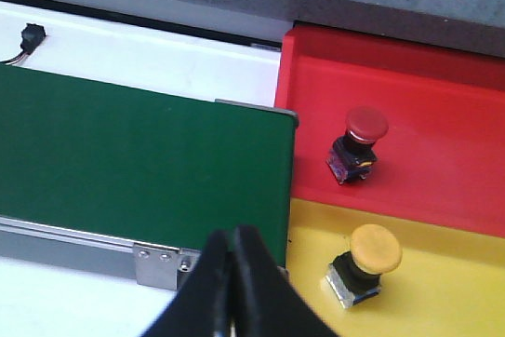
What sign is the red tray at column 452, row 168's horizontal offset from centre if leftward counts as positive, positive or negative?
Negative.
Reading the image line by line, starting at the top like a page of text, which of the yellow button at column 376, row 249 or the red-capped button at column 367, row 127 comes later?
The yellow button.
